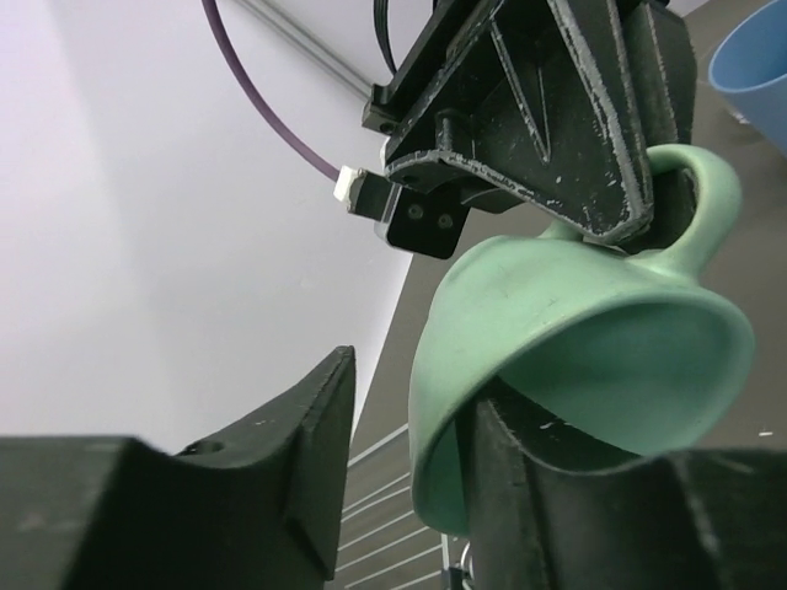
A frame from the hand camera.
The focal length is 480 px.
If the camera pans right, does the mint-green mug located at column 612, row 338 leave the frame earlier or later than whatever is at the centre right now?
later
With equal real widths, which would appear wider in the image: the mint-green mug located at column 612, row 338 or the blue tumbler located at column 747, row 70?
the mint-green mug
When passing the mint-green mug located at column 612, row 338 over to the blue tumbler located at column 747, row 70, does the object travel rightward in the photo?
yes
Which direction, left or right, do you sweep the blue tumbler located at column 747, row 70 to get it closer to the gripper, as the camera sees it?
left
